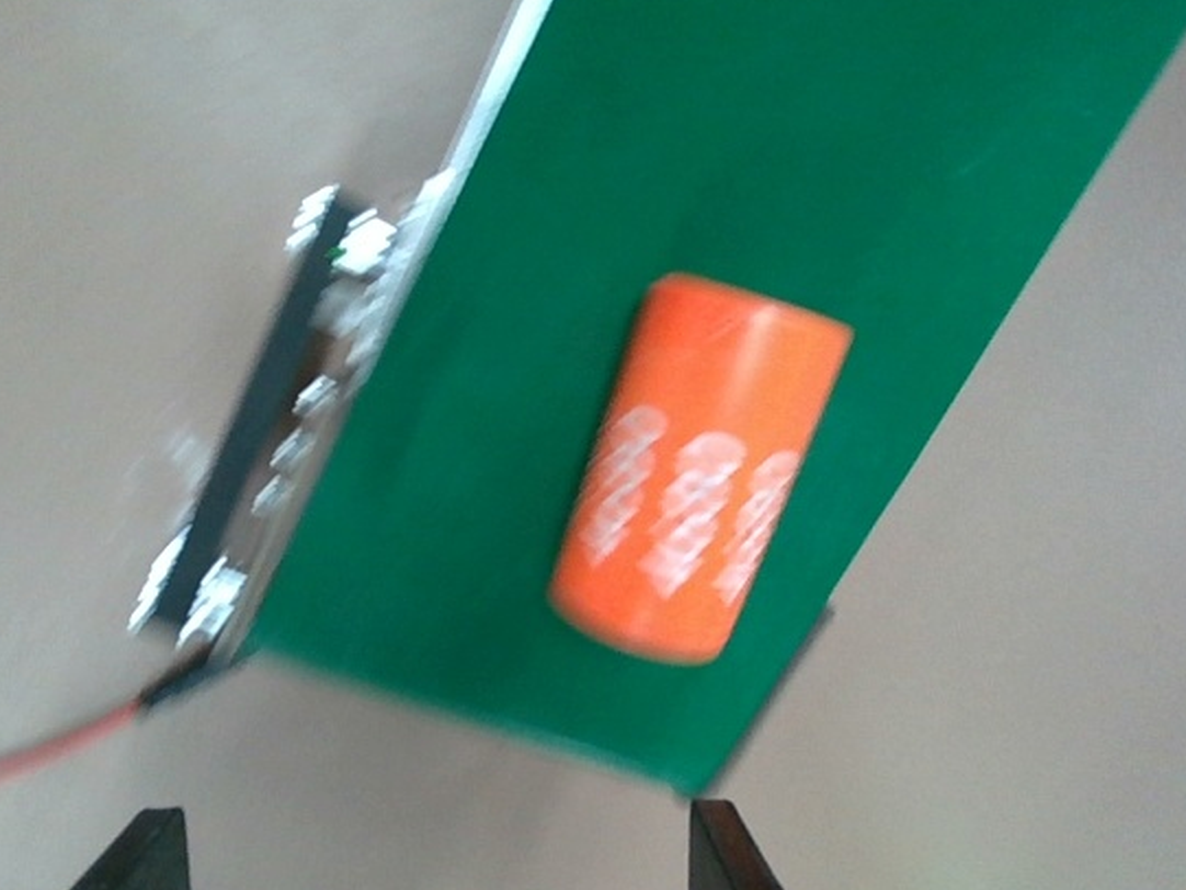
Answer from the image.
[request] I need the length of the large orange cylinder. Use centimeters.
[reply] 8.9 centimetres.
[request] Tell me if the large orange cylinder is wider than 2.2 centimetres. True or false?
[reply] True.
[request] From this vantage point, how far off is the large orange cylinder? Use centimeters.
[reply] 19.2 centimetres.
